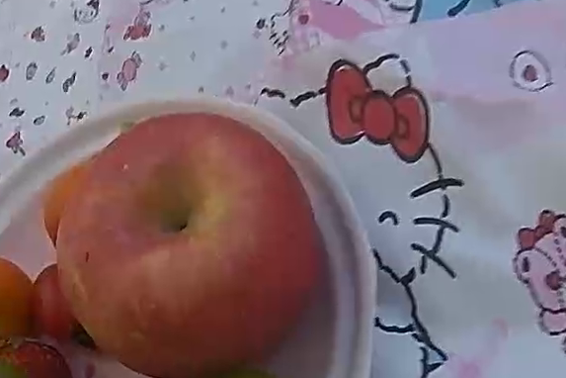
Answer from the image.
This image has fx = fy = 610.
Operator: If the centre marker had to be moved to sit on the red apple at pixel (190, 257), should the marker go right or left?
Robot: left
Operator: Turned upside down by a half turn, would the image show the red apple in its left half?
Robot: no
